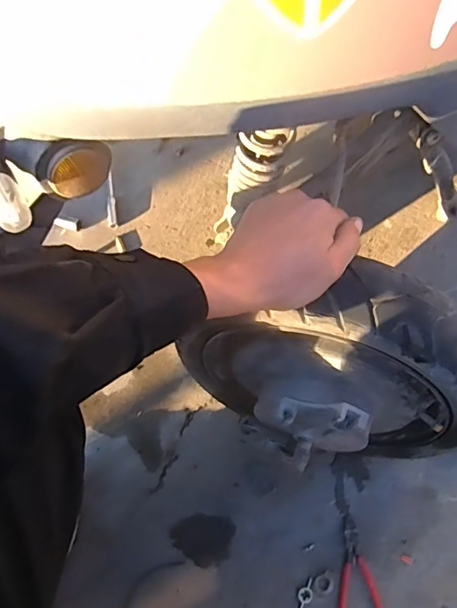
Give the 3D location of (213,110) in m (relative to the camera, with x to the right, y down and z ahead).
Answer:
(-0.008, -0.120, 0.332)

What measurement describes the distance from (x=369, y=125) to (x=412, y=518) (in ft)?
1.590

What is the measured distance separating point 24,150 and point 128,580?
52.2 centimetres

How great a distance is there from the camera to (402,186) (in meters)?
0.786

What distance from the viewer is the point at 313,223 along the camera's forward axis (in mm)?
366

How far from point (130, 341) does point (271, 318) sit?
4.89 inches

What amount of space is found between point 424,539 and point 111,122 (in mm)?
592

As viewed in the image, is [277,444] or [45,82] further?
[277,444]

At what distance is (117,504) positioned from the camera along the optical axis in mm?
638

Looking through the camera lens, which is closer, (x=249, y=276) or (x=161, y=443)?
(x=249, y=276)

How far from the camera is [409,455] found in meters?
0.533

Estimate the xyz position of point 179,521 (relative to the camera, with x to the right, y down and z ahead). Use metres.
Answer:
(-0.068, 0.302, 0.623)

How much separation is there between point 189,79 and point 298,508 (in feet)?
1.707

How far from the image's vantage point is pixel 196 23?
0.955ft

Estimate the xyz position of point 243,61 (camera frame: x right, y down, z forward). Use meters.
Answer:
(0.011, -0.140, 0.313)

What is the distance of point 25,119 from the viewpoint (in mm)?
367

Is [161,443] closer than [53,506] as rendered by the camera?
No

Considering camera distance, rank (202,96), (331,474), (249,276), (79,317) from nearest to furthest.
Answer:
(79,317)
(202,96)
(249,276)
(331,474)

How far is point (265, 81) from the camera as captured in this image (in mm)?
324

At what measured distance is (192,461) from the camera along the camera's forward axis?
26.02 inches

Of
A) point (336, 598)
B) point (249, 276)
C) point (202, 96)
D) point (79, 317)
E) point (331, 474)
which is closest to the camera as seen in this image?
point (79, 317)

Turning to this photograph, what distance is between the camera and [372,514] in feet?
1.946

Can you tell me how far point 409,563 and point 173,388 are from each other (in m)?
0.413
